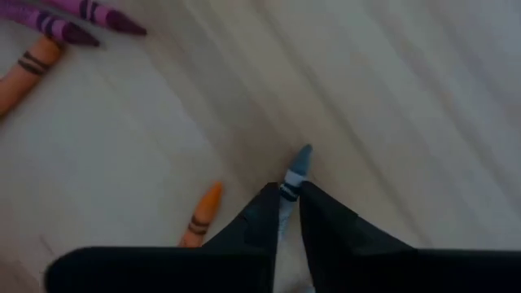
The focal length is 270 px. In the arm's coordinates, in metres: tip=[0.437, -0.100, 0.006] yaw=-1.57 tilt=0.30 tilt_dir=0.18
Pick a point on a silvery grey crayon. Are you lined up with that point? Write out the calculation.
Silvery grey crayon: at (295, 172)
Spot straight below the gripper: (288, 188)
Error right in the image ≈ 0.002 m
Error up in the image ≈ 0.007 m
Image right, in the arm's axes = (cos(yaw), sin(yaw)) = (cos(-1.57), sin(-1.57)) = (0.001, -1.000)
Image up, in the arm's axes = (-sin(yaw), cos(yaw)) = (1.000, 0.001)
Move = error right * image right + error up * image up = 0.002 * (0.001, -1.000) + 0.007 * (1.000, 0.001) = (0.007, -0.002) m
Goal = tip + move = (0.437, -0.100) + (0.007, -0.002) = (0.444, -0.102) m
Distance to move = sqrt(0.007^2 + (-0.002)^2) = 0.007 m
Lined up (within 0.02 m)? 0.007 < 0.02, so yes
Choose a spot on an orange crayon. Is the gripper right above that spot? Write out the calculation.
Orange crayon: at (202, 215)
Spot straight below the gripper: (288, 188)
Error right in the image ≈ -0.038 m
Error up in the image ≈ -0.013 m
Image right, in the arm's axes = (cos(yaw), sin(yaw)) = (cos(-1.57), sin(-1.57)) = (0.001, -1.000)
Image up, in the arm's axes = (-sin(yaw), cos(yaw)) = (1.000, 0.001)
Move = error right * image right + error up * image up = -0.038 * (0.001, -1.000) + (-0.013) * (1.000, 0.001) = (-0.013, 0.038) m
Goal = tip + move = (0.437, -0.100) + (-0.013, 0.038) = (0.424, -0.062) m
Distance to move = sqrt((-0.013)^2 + 0.038^2) = 0.040 m
Lined up (within 0.02 m)? 0.040 >= 0.02, so no
